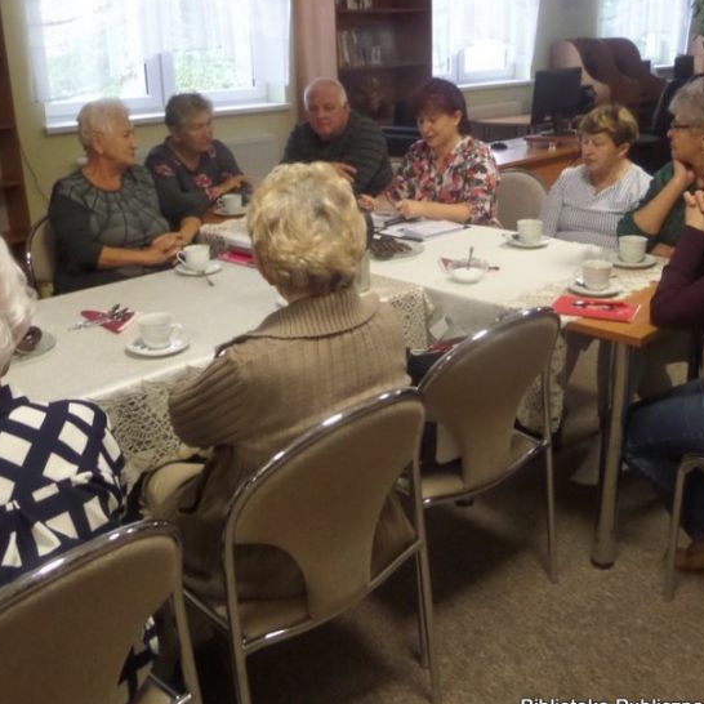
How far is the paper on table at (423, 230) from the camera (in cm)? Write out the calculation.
Edge pixels: (384, 229), (464, 228)
Actual size ≈ 25.8 cm
Apparent size = sqrt((464 - 384)^2 + (229 - 228)^2) = 80 px
Focal length ≈ 850 px
Distance = focal length * actual size / apparent size = 850 * 25.8 / 80 = 274.1 cm
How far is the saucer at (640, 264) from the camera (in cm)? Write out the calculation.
Edge pixels: (613, 264), (660, 260)
Actual size ≈ 13.0 cm
Apparent size = sqrt((660 - 613)^2 + (264 - 260)^2) = 47 px
Distance = focal length * actual size / apparent size = 850 * 13.0 / 47 = 235.1 cm
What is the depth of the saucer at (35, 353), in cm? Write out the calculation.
Edge pixels: (14, 362), (52, 333)
Actual size ≈ 9.7 cm
Apparent size = sqrt((52 - 14)^2 + (362 - 333)^2) = 48 px
Distance = focal length * actual size / apparent size = 850 * 9.7 / 48 = 171.8 cm
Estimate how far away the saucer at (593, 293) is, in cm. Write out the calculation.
Edge pixels: (566, 289), (623, 289)
Actual size ≈ 13.9 cm
Apparent size = 623 - 566 = 57 px
Distance = focal length * actual size / apparent size = 850 * 13.9 / 57 = 207.3 cm
